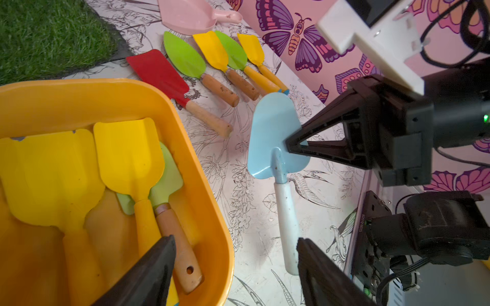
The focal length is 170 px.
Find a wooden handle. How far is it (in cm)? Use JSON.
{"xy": [213, 85], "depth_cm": 31.2}
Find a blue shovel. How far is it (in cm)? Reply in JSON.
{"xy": [276, 123], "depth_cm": 17.8}
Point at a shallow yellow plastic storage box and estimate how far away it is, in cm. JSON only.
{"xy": [41, 106], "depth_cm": 16.9}
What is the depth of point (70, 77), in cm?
23.5
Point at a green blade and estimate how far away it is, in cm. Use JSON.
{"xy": [184, 56], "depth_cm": 33.3}
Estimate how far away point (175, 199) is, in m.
0.21
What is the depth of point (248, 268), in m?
0.22
